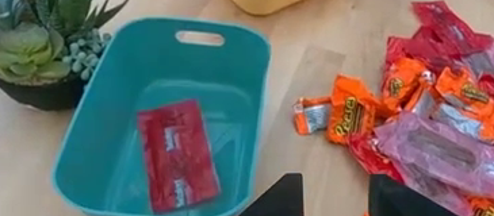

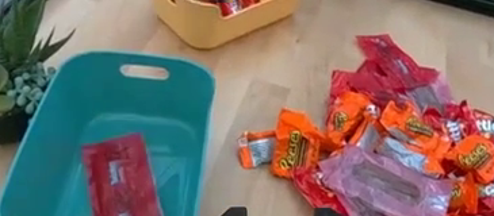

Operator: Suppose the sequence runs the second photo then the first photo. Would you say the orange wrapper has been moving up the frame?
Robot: Yes
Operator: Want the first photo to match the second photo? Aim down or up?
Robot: Up
